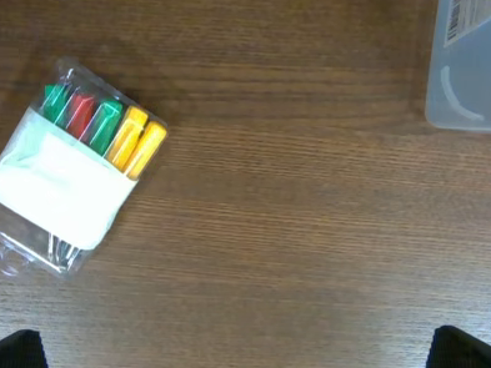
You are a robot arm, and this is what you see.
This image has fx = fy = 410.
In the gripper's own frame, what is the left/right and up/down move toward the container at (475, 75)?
right 0.10 m and up 0.05 m

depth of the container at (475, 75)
0.18 m

